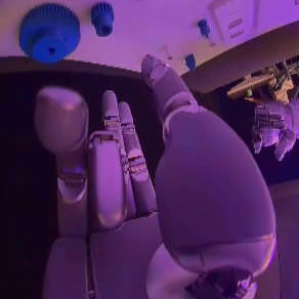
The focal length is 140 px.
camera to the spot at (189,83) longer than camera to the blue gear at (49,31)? Yes.
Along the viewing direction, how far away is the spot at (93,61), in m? Approx. 0.177 meters.
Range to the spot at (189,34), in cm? Approx. 17.5 centimeters.
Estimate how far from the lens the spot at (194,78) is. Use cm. Approx. 39.1 centimeters.
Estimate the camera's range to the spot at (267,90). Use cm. Approx. 121.3 centimeters.
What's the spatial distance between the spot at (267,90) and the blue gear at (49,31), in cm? Approx. 194.5 centimeters.
